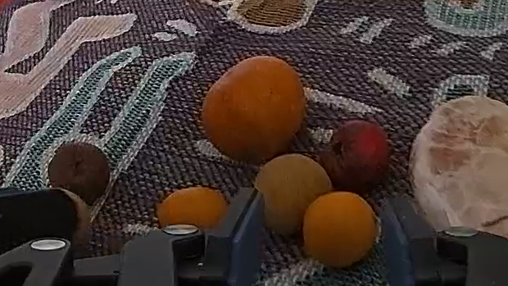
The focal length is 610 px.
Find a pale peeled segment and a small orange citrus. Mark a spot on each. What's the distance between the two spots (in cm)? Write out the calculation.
Pale peeled segment: pixel (472, 150), depth ~ 20.1 cm
Small orange citrus: pixel (340, 231), depth ~ 18.4 cm
Offset across the image ~ 5.0 cm
Depth offset = 20.1 - 18.4 = 1.7 cm
Distance = sqrt(offset across the image**2 + depth offset**2) = sqrt(5.0**2 + 1.7**2) = 5.3 cm
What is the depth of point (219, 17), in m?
0.34
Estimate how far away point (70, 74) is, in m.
0.32
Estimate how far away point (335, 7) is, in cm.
32.6
